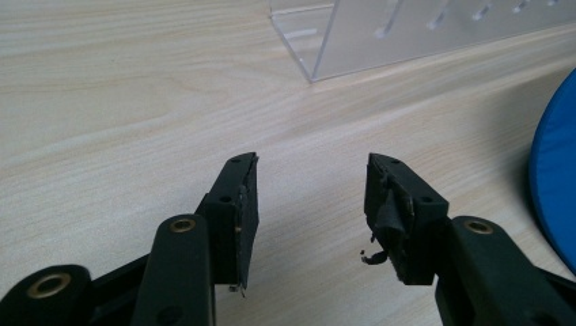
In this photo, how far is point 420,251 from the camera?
0.07 metres

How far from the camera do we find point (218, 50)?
0.18 m

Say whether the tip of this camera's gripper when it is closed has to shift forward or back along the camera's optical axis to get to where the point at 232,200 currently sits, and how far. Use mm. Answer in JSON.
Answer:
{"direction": "back", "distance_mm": 39}

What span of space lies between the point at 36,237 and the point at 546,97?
30.5 centimetres

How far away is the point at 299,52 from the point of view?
0.19 meters

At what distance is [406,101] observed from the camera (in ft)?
0.60

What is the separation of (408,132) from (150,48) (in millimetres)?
158

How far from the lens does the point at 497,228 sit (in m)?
0.07

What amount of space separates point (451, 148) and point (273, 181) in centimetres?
10.6

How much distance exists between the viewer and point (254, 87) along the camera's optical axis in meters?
0.17

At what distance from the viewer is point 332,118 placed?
0.545 ft

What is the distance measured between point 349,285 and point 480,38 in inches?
8.04

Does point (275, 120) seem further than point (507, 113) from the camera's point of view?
No

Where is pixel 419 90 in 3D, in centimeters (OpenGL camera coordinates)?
(8.4, 4.7, -18.9)

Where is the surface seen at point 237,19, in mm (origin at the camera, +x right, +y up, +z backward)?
(-34, 95, -194)

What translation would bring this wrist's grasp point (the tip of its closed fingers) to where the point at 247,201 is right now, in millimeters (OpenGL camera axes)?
(-21, -4, 26)

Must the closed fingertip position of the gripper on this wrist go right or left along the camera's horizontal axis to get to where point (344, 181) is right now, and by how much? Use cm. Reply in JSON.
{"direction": "right", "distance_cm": 1.9}

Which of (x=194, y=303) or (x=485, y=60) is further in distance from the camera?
(x=485, y=60)

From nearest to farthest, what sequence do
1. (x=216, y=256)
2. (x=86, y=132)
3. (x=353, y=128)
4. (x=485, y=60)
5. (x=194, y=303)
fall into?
(x=194, y=303), (x=216, y=256), (x=86, y=132), (x=353, y=128), (x=485, y=60)

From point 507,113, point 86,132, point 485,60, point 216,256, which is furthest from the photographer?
point 485,60

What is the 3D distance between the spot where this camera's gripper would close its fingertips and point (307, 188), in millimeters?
30

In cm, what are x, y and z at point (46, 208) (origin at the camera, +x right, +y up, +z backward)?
(-9.8, -1.8, -11.9)

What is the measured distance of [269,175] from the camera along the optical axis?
0.14 m

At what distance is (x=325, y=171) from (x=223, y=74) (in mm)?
82

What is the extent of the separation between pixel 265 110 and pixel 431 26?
0.11 meters

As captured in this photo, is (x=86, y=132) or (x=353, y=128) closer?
(x=86, y=132)

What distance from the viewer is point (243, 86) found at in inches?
6.60
